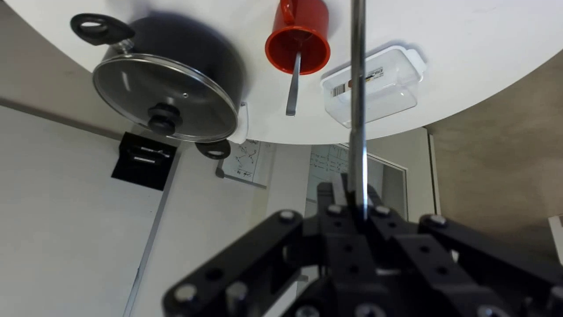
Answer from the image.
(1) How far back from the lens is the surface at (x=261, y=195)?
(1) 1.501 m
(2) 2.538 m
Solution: 1
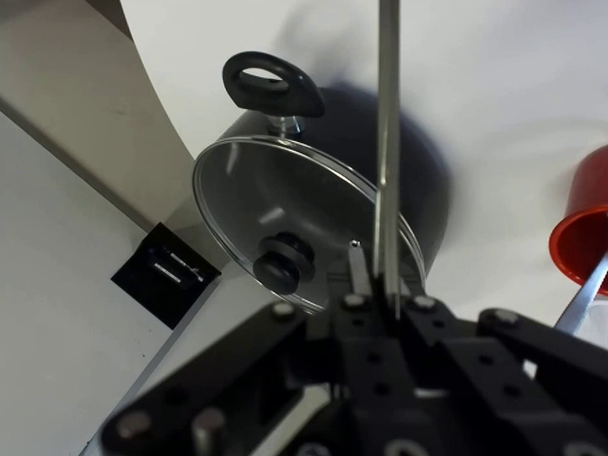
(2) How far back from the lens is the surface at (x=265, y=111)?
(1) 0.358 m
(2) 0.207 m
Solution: 1
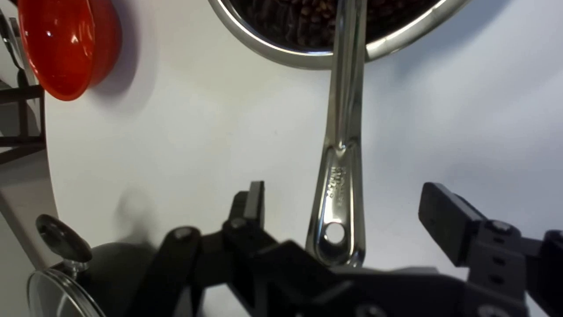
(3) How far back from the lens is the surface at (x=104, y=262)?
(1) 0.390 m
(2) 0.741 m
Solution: 1
